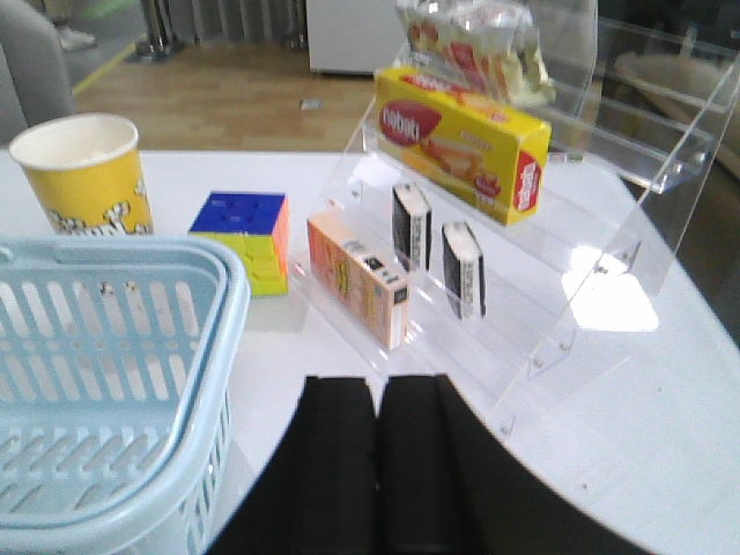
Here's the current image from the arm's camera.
A card covers exactly one half of the image, right or left. Which half must it be if the part of the basket at [121, 328] is showing?
A) right B) left
A
Pushing the yellow popcorn cup rightward: does that bring it nearer the image centre?
A) yes B) no
A
